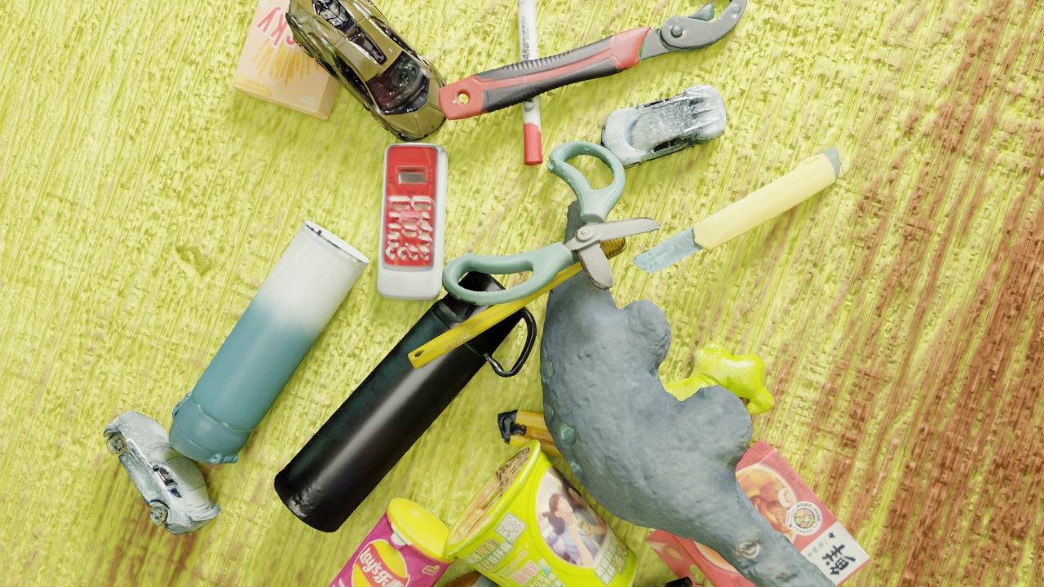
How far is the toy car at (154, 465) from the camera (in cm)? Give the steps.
Edge pixels: (125, 412), (196, 530)
Physical span across the view ≈ 11.9 cm
Span in pixels = √((196 - 125)² + (530 - 412)²) = 138 px
Focal length ≈ 750 px
Distance = focal length × physical span / span in pixels = 750 × 11.9 / 138 = 64.7 cm
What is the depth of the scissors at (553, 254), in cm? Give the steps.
Edge pixels: (610, 151), (468, 303)
Physical span across the view ≈ 16.2 cm
Span in pixels = √((610 - 468)² + (303 - 151)²) = 208 px
Distance = focal length × physical span / span in pixels = 750 × 16.2 / 208 = 58.4 cm
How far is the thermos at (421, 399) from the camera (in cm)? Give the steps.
Edge pixels: (307, 525), (524, 308)
Physical span across the view ≈ 25.0 cm
Span in pixels = √((524 - 307)² + (525 - 308)²) = 307 px
Distance = focal length × physical span / span in pixels = 750 × 25.0 / 307 = 61.1 cm
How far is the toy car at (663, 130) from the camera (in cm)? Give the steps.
Edge pixels: (601, 145), (724, 105)
Physical span across the view ≈ 10.6 cm
Span in pixels = √((724 - 601)² + (145 - 105)²) = 129 px
Distance = focal length × physical span / span in pixels = 750 × 10.6 / 129 = 61.6 cm
